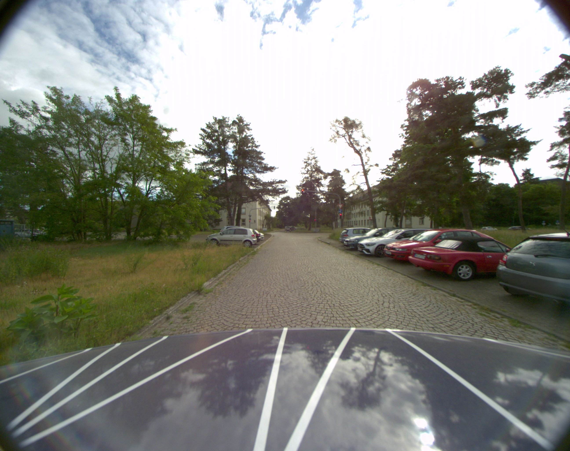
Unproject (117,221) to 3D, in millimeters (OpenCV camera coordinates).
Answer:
(-10393, -373, 12360)

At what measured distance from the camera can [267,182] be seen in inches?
1435

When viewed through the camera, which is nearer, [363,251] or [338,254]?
[363,251]

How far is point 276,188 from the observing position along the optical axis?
1396 inches

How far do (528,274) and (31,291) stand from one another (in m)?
11.1

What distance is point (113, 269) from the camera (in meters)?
7.24

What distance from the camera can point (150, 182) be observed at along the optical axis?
46.0 ft

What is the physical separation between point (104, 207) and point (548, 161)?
66830 millimetres

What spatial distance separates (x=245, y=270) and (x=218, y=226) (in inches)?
2332

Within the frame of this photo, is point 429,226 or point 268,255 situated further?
point 429,226

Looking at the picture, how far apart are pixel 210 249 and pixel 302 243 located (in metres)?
9.26

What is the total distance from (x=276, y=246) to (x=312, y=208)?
44943 millimetres

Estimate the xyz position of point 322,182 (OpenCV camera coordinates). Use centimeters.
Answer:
(1134, -1395, 6218)

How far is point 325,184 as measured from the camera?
61203 mm

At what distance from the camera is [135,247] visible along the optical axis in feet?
39.0

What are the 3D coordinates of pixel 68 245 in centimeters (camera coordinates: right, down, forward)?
(-1358, 113, 1250)

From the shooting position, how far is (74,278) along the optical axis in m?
6.10

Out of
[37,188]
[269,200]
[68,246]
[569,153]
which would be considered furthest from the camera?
[569,153]

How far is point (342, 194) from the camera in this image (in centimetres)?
5105

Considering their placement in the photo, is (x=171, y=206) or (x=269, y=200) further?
(x=269, y=200)

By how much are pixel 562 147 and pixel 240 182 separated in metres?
59.3

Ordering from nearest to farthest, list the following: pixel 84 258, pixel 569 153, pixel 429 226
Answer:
pixel 84 258, pixel 569 153, pixel 429 226

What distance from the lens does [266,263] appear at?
9304 mm
